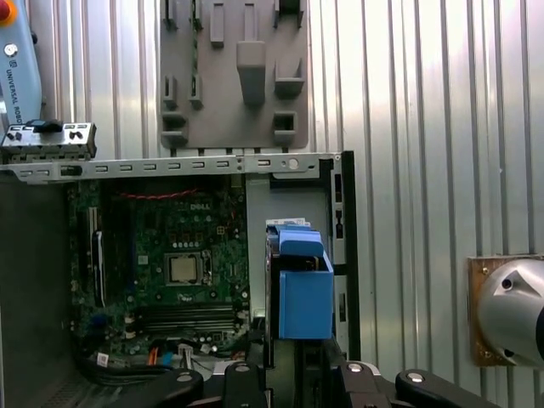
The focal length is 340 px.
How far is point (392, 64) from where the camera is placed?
1.581 feet

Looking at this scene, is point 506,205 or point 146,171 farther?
point 506,205

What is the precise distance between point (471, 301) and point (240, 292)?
0.332 m

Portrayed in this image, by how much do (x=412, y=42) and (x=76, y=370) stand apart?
0.665 m

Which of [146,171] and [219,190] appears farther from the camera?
[219,190]

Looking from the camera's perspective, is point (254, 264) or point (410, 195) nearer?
point (254, 264)

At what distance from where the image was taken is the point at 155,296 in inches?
17.97

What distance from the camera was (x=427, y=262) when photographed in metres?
0.483

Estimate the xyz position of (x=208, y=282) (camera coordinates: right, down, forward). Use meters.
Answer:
(-0.086, 0.102, 0.457)

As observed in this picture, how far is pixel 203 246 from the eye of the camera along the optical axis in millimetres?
458

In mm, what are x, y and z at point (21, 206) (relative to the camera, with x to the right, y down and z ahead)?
(-278, -2, 368)

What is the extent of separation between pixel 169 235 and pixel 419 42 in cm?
44.9

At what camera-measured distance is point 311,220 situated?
1.057 ft

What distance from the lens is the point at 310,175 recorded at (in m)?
0.309

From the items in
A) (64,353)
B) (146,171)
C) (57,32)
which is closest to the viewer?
(146,171)

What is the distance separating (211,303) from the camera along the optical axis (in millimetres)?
458

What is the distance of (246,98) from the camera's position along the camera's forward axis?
0.451 metres

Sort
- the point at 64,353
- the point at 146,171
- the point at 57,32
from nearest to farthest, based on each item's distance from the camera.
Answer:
the point at 146,171
the point at 64,353
the point at 57,32

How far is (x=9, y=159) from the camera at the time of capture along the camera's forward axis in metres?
0.349

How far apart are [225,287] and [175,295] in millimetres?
69

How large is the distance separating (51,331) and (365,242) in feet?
1.401

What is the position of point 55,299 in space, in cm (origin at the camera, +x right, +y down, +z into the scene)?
(-27.6, 11.7, 42.4)

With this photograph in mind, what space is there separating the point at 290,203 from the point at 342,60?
0.274 meters
